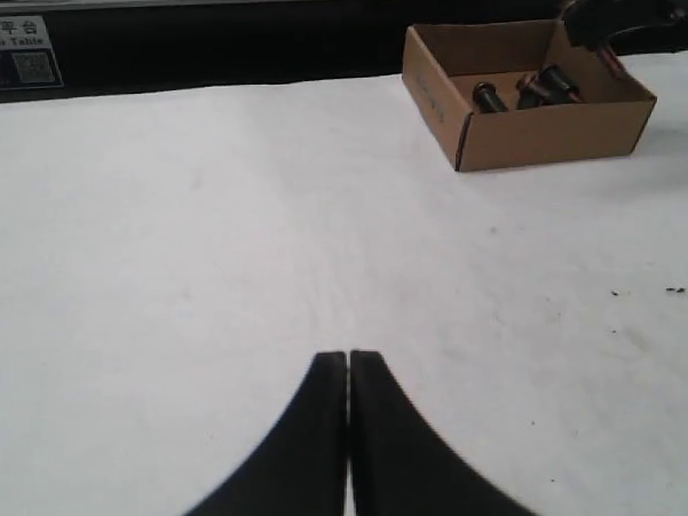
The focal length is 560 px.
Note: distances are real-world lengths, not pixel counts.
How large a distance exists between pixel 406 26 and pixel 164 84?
9.78 inches

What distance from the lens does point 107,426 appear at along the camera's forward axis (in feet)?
0.894

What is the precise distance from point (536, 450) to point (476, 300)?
3.67 inches

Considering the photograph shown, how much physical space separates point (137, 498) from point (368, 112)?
1.149 feet

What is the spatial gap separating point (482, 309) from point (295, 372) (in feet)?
0.378

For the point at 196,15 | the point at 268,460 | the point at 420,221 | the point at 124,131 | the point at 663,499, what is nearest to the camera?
the point at 268,460

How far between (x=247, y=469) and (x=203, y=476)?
0.200 m

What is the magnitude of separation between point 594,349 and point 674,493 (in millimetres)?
79

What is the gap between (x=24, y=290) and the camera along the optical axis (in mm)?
332

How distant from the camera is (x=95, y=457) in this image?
0.262 m

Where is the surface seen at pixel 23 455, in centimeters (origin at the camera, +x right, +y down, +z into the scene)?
(-14.5, 9.0, 26.1)

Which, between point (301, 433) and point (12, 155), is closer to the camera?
point (301, 433)

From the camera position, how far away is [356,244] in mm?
368

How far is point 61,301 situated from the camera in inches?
12.87

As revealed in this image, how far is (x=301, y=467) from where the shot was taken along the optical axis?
76 mm

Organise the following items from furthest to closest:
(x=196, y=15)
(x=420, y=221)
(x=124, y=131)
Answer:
(x=196, y=15)
(x=124, y=131)
(x=420, y=221)

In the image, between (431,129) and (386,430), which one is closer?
(386,430)

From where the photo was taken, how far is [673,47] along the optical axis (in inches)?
25.35

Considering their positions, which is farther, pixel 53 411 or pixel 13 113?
pixel 13 113

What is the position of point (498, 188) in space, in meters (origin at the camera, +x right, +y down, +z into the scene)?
(0.114, -0.052, 0.417)

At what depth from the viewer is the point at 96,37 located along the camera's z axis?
515 mm

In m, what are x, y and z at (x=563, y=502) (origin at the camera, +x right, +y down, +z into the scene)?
(0.096, 0.107, 0.253)

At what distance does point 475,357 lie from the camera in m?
0.307
